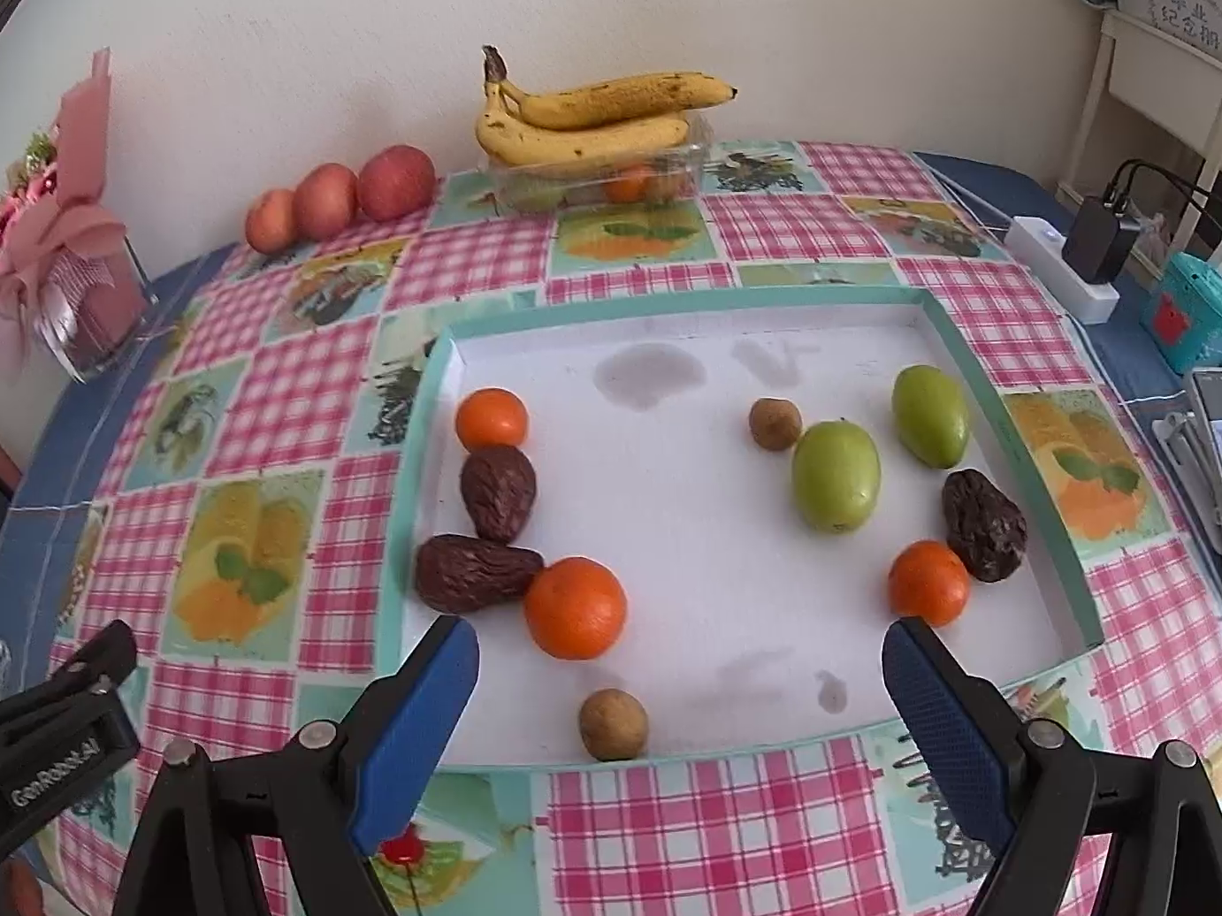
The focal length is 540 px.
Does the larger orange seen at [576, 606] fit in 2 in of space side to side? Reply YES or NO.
YES
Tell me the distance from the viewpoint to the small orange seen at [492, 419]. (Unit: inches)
around 9.5 in
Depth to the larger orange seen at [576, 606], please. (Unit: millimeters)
around 185 mm
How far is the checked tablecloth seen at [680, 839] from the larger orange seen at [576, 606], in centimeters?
around 9.6 cm
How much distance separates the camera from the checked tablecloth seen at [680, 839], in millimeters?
around 165 mm
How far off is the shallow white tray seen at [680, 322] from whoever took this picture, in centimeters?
around 30.3 cm
